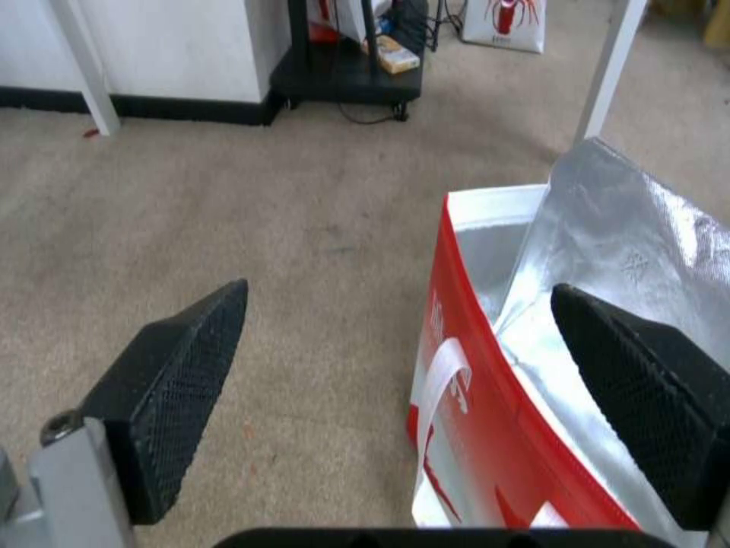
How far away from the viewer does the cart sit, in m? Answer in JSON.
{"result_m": 1.02}
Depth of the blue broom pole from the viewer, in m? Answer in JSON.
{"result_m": null}
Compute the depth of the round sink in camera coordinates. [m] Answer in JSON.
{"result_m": null}
